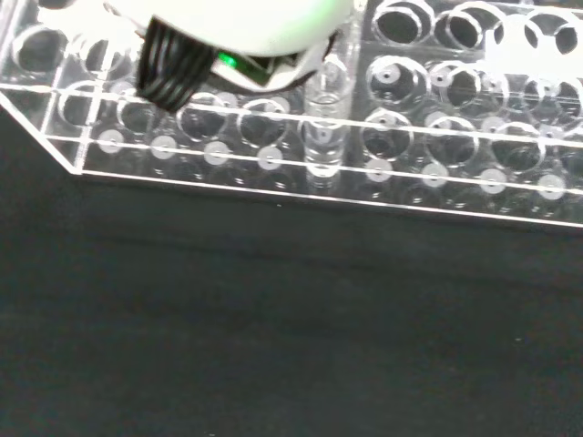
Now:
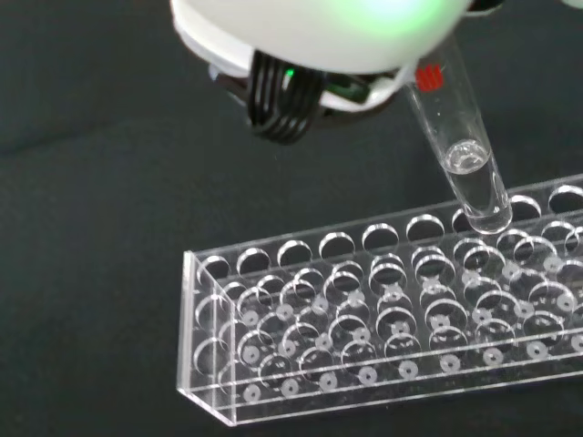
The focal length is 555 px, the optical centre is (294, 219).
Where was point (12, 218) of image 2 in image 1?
out of view
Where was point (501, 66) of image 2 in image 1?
out of view
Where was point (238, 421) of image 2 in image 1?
[85, 169]
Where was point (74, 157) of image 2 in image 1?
out of view
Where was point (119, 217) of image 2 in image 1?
out of view
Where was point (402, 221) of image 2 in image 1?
out of view
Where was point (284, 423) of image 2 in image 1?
[145, 188]
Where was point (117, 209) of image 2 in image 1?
out of view
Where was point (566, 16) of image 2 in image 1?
out of view
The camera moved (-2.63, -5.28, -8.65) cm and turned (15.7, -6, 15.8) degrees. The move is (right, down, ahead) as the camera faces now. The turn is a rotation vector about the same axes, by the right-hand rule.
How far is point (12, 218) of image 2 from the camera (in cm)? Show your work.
Match in image 1: out of view, so can't triangulate
Estimated depth ≈ 47.9 cm
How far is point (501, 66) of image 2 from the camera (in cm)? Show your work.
Match in image 1: out of view, so can't triangulate
Estimated depth ≈ 43.5 cm
